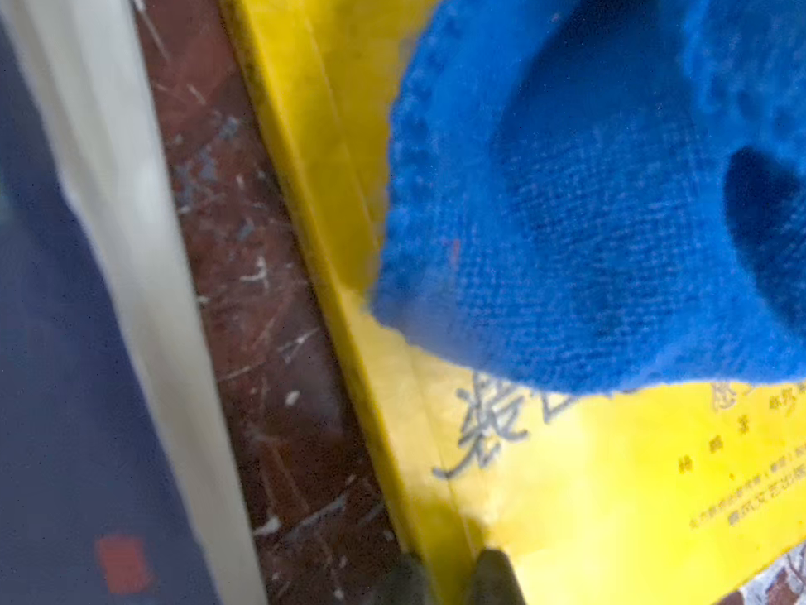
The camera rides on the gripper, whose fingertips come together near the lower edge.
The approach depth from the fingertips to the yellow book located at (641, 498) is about 1.6 centimetres.
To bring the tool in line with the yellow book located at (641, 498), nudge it right.
